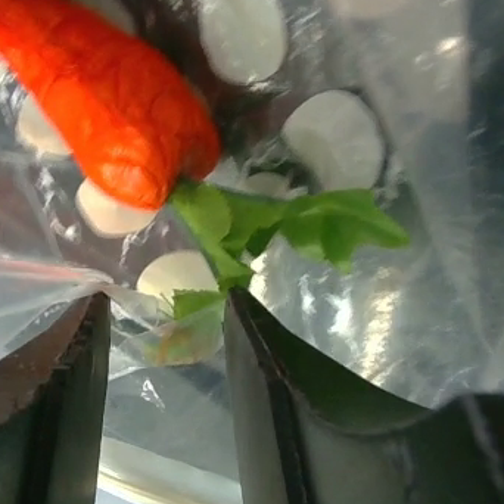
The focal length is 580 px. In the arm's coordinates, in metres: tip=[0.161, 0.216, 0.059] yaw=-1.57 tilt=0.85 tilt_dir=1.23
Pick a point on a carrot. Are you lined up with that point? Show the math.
Carrot: pixel (133, 121)
Going straight down, the gripper lands at: (280, 221)
Error right in the image ≈ -0.021 m
Error up in the image ≈ 0.038 m
Image right, in the arm's axes = (cos(yaw), sin(yaw)) = (cos(-1.57), sin(-1.57)) = (0.001, -1.000)
Image up, in the arm's axes = (-sin(yaw), cos(yaw)) = (1.000, 0.001)
Move = error right × image right + error up × image up = -0.021 × (0.001, -1.000) + 0.038 × (1.000, 0.001) = (0.038, 0.021) m
Goal = tip + move = (0.161, 0.216) + (0.038, 0.021) = (0.199, 0.237) m
Distance to move = √(0.038² + 0.021²) = 0.043 m
Lined up (within 0.02 m)? 0.043 ≥ 0.02, so no
